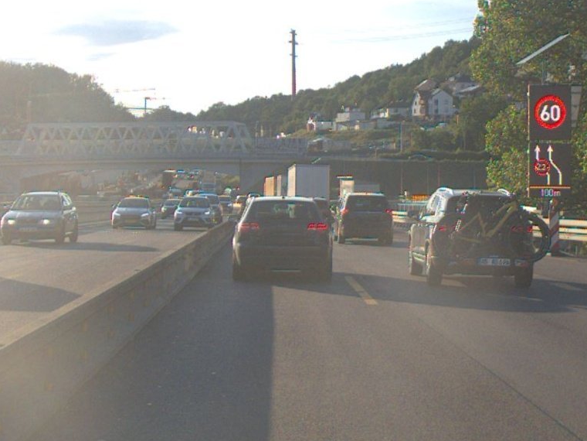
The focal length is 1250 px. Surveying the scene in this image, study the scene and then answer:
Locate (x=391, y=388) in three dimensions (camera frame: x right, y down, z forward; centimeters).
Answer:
(77, 126, 982)

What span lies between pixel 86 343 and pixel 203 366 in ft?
4.37

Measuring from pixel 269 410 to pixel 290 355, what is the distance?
291 centimetres

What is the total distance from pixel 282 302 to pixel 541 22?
5972 cm

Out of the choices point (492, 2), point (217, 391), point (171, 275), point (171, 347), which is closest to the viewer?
point (217, 391)

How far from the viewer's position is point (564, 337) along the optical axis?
13443mm

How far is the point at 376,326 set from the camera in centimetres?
1424

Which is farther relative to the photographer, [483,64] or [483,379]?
[483,64]

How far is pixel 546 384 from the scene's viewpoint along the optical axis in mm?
10066

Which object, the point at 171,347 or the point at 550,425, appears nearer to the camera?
the point at 550,425

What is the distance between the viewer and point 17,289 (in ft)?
63.5

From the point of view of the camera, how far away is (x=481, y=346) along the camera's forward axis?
1254cm

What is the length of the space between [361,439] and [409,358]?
3.97 m

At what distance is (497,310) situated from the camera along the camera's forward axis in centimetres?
1659

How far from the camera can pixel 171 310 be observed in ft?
52.3

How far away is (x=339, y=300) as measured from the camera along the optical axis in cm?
1768

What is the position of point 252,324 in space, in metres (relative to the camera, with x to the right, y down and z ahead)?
(-0.46, 1.14, 14.32)

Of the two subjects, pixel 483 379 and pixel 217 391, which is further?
pixel 483 379

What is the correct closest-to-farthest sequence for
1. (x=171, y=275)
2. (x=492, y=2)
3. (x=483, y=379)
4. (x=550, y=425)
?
(x=550, y=425)
(x=483, y=379)
(x=171, y=275)
(x=492, y=2)

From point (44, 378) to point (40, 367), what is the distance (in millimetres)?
168

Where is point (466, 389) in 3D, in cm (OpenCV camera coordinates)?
(135, 126, 981)

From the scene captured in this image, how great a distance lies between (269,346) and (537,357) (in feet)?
8.63

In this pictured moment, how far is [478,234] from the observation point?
19.3m
